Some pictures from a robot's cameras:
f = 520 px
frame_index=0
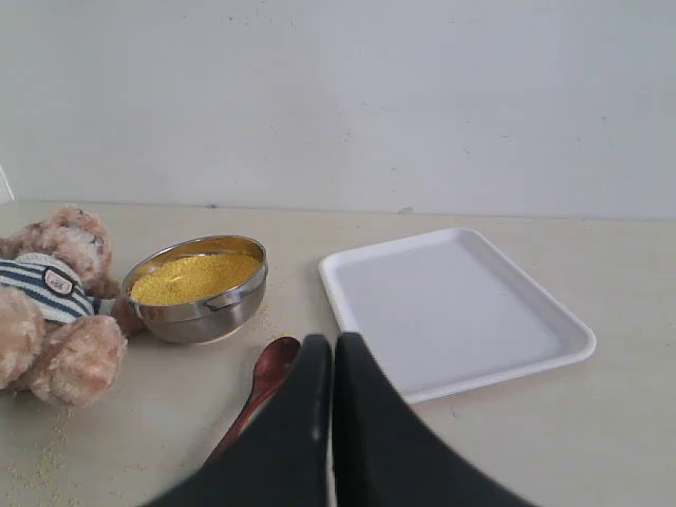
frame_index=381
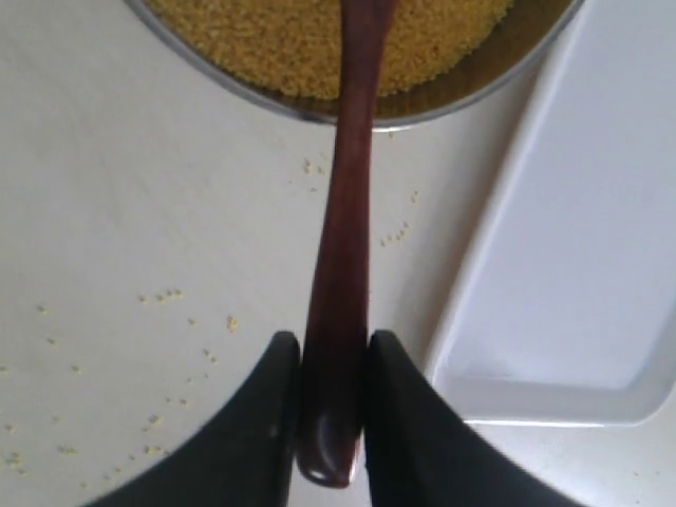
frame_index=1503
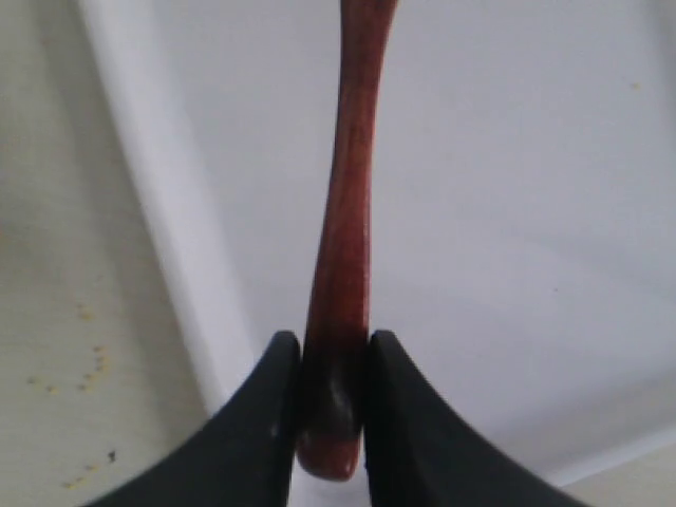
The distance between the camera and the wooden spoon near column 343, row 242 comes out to 11 centimeters.
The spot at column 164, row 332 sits 17 centimeters from the camera.
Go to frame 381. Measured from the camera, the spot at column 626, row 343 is 31 centimeters away.
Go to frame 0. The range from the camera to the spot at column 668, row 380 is 39 centimeters.
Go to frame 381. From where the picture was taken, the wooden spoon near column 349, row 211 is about 11 centimeters away.
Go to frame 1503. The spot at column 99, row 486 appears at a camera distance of 17 centimeters.
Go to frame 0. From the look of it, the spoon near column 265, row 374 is 45 centimeters from the camera.
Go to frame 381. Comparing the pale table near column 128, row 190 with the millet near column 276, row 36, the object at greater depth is the pale table.
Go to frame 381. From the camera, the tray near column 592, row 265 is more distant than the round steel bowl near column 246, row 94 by 16 centimeters.
